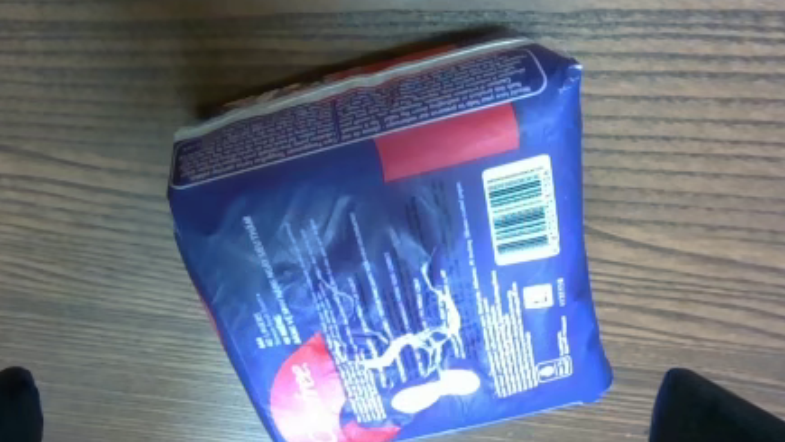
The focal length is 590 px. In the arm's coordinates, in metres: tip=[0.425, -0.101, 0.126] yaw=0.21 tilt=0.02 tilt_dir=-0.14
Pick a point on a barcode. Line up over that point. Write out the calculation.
Barcode: at (518, 183)
Spot straight below the gripper: (325, 197)
Offset right in the picture ≈ 0.053 m
Offset up in the picture ≈ 0.005 m
Picture right, in the arm's axes = (cos(yaw), sin(yaw)) = (cos(0.21), sin(0.21)) = (0.978, 0.208)
Picture up, in the arm's axes = (-sin(yaw), cos(yaw)) = (-0.208, 0.978)
Move = offset right · picture right + offset up · picture up = 0.053 · (0.978, 0.208) + 0.005 · (-0.208, 0.978) = (0.051, 0.016) m
Target = tip + move = (0.425, -0.101) + (0.051, 0.016) = (0.476, -0.085) m
Length of the move = √(0.051² + 0.016²) = 0.053 m
Lined up already (within 0.02 m)? 0.053 ≥ 0.02, so no
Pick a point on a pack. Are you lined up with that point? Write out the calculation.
Pack: at (374, 192)
Spot straight below the gripper: (325, 197)
Offset right in the picture ≈ 0.014 m
Offset up in the picture ≈ 0.002 m
Picture right, in the arm's axes = (cos(yaw), sin(yaw)) = (cos(0.21), sin(0.21)) = (0.978, 0.208)
Picture up, in the arm's axes = (-sin(yaw), cos(yaw)) = (-0.208, 0.978)
Move = offset right · picture right + offset up · picture up = 0.014 · (0.978, 0.208) + 0.002 · (-0.208, 0.978) = (0.013, 0.005) m
Target = tip + move = (0.425, -0.101) + (0.013, 0.005) = (0.438, -0.096) m
Length of the move = √(0.013² + 0.005²) = 0.014 m
Lined up (within 0.02 m)? 0.014 < 0.02, so yes
